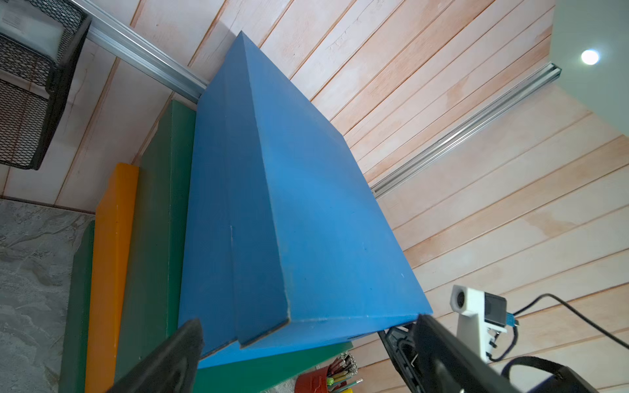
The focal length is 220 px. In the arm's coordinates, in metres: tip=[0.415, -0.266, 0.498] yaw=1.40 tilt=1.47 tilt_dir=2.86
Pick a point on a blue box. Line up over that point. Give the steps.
Blue box: pixel (315, 272)
Going straight down, the gripper lands at: (289, 336)
Offset right in the picture ≈ 0.012 m
Offset up in the picture ≈ 0.037 m
Picture right, in the arm's axes = (cos(yaw), sin(yaw)) = (cos(1.40), sin(1.40)) = (0.170, 0.985)
Picture up, in the arm's axes = (-sin(yaw), cos(yaw)) = (-0.985, 0.170)
Move = offset right × picture right + offset up × picture up = 0.012 × (0.170, 0.985) + 0.037 × (-0.985, 0.170) = (-0.034, 0.018) m
Goal = tip + move = (0.415, -0.266) + (-0.034, 0.018) = (0.381, -0.248) m
Distance to move = √((-0.034)² + 0.018²) = 0.038 m
Lined up before the move (within 0.02 m)? 0.038 ≥ 0.02, so no
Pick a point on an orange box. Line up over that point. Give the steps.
Orange box: pixel (114, 210)
Going straight down, the gripper lands at: (289, 336)
Offset right in the picture ≈ -0.123 m
Offset up in the picture ≈ 0.187 m
Picture right, in the arm's axes = (cos(yaw), sin(yaw)) = (cos(1.40), sin(1.40)) = (0.170, 0.985)
Picture up, in the arm's axes = (-sin(yaw), cos(yaw)) = (-0.985, 0.170)
Move = offset right × picture right + offset up × picture up = -0.123 × (0.170, 0.985) + 0.187 × (-0.985, 0.170) = (-0.205, -0.089) m
Goal = tip + move = (0.415, -0.266) + (-0.205, -0.089) = (0.210, -0.355) m
Distance to move = √((-0.205)² + (-0.089)²) = 0.223 m
Lined up before the move (within 0.02 m)? 0.223 ≥ 0.02, so no
